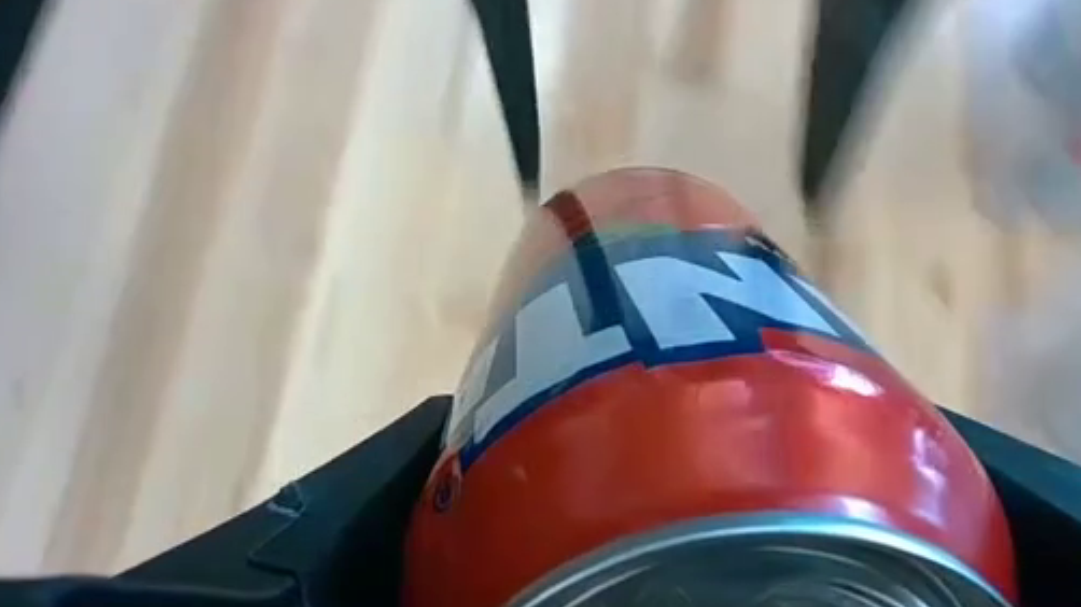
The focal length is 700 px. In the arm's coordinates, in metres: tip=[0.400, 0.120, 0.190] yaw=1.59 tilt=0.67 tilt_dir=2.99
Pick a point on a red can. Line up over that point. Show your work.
Red can: pixel (713, 468)
Going straight down, the gripper lands at: (687, 436)
Error right in the image ~ -0.008 m (measured parallel to the ground, though from here the point appears right of the landing spot)
Error up in the image ~ -0.010 m
Image right, in the arm's axes = (cos(yaw), sin(yaw)) = (cos(1.59), sin(1.59)) = (-0.019, 1.000)
Image up, in the arm's axes = (-sin(yaw), cos(yaw)) = (-1.000, -0.019)
Move = error right * image right + error up * image up = -0.008 * (-0.019, 1.000) + (-0.010) * (-1.000, -0.019) = (0.010, -0.008) m
Goal = tip + move = (0.400, 0.120) + (0.010, -0.008) = (0.410, 0.112) m
Length of the move = sqrt(0.010**2 + (-0.008)**2) = 0.013 m
Lined up before moving (within 0.02 m)? 0.013 < 0.02, so yes
